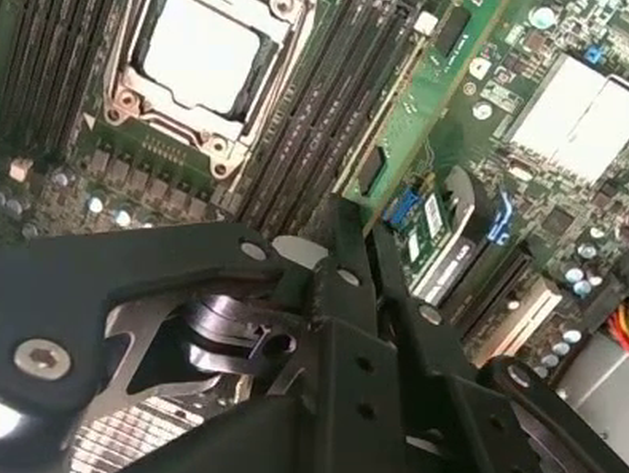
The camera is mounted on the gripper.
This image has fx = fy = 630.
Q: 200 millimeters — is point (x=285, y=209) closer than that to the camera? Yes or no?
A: No.
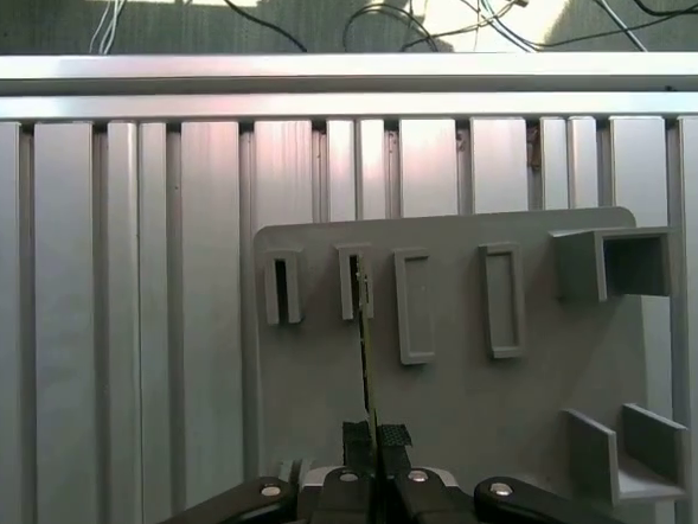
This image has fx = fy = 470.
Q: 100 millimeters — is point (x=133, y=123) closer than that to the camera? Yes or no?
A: No.
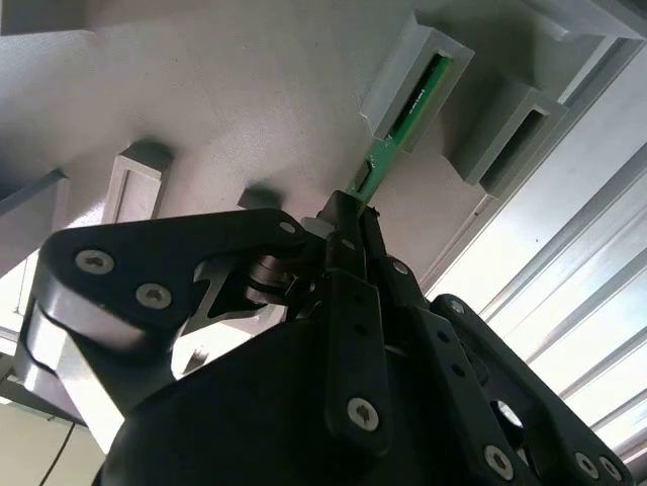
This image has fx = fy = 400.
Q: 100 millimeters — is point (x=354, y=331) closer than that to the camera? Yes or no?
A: Yes.
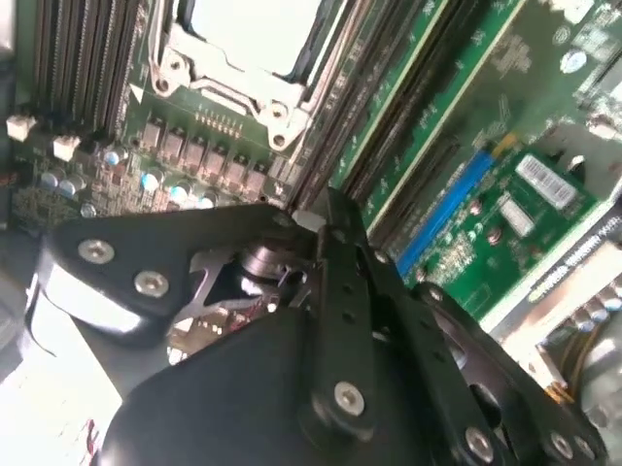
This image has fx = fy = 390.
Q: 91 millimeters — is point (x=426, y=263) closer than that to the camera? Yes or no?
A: No.
